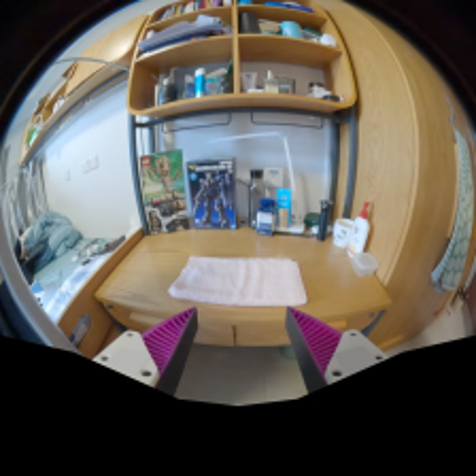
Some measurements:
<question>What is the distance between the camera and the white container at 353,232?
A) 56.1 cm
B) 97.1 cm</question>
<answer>A</answer>
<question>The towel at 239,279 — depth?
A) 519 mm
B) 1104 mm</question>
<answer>A</answer>
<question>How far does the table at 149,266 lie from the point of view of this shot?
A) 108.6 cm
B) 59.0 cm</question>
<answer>B</answer>
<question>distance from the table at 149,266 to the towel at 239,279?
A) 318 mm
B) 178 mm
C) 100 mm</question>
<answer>A</answer>
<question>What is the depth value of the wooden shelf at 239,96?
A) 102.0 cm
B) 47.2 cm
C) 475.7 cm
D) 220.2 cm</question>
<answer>B</answer>
